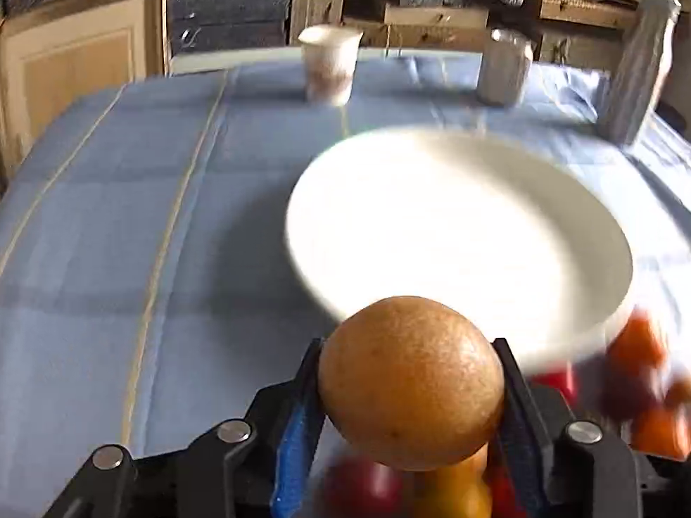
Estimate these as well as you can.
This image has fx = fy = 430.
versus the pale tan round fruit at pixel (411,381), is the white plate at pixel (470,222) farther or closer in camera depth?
Farther
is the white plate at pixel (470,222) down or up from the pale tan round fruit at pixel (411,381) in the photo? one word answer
Up
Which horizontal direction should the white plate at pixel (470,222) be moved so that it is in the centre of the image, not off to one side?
Left
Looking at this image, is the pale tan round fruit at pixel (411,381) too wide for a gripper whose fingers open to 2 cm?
Yes
